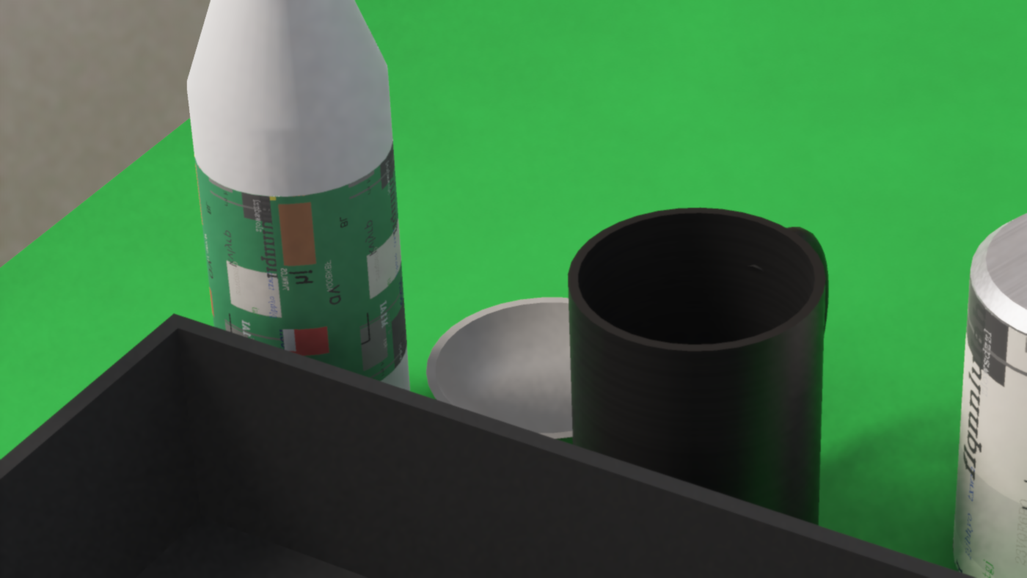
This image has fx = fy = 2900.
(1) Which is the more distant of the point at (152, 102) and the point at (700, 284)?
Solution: The point at (152, 102)
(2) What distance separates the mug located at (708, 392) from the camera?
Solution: 81.0 cm
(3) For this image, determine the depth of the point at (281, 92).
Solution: 83.5 cm
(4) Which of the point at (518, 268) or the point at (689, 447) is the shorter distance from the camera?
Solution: The point at (689, 447)
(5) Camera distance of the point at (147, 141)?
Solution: 147.2 cm
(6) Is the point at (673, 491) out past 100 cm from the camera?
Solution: No
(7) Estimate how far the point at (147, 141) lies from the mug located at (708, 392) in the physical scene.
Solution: 71.2 cm
